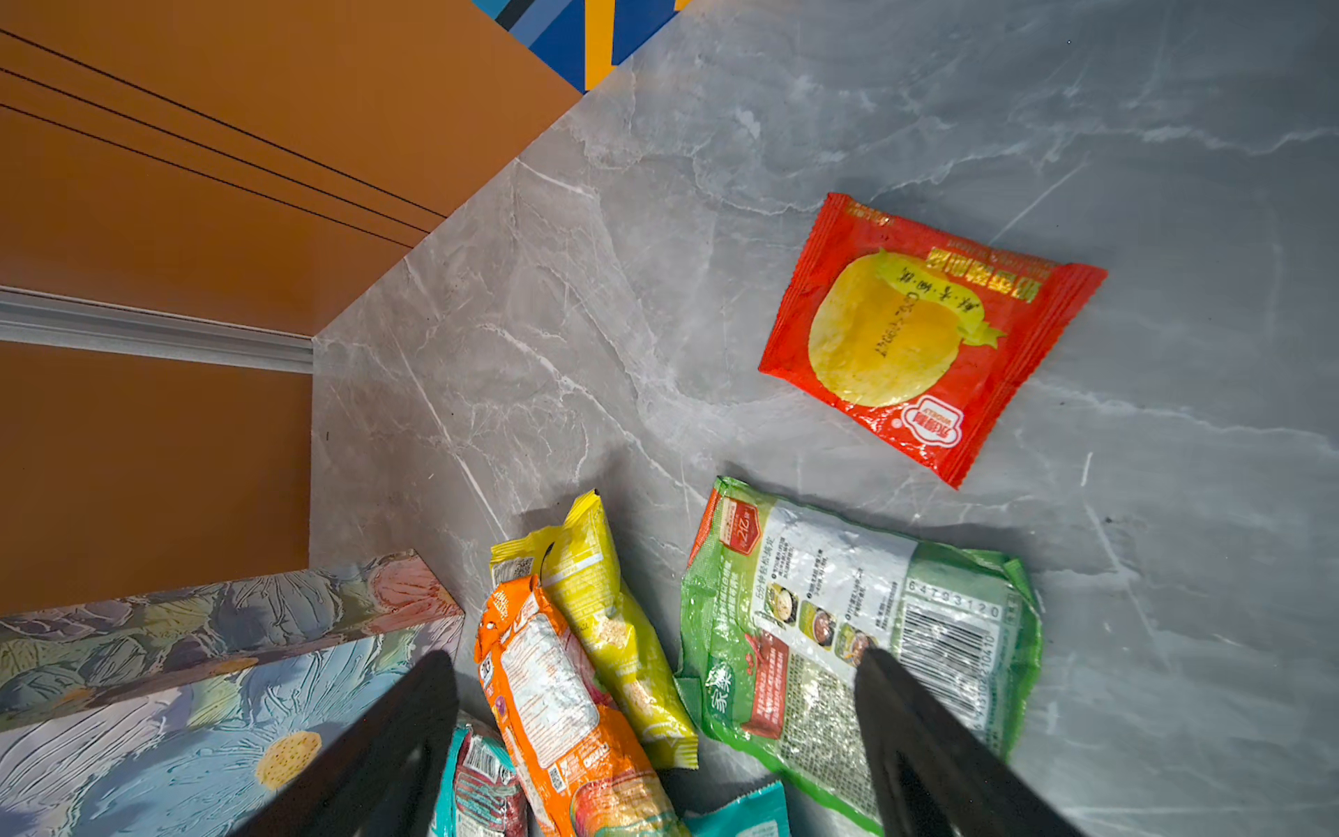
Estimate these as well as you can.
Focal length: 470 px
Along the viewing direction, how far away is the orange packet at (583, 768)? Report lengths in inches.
Roughly 9.4 inches.

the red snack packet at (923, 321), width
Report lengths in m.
Roughly 0.105 meters.

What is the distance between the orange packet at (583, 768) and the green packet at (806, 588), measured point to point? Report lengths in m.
Roughly 0.144 meters.

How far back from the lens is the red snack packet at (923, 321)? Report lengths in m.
Roughly 0.190 meters.

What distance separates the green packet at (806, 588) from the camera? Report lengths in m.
Roughly 0.212 meters.

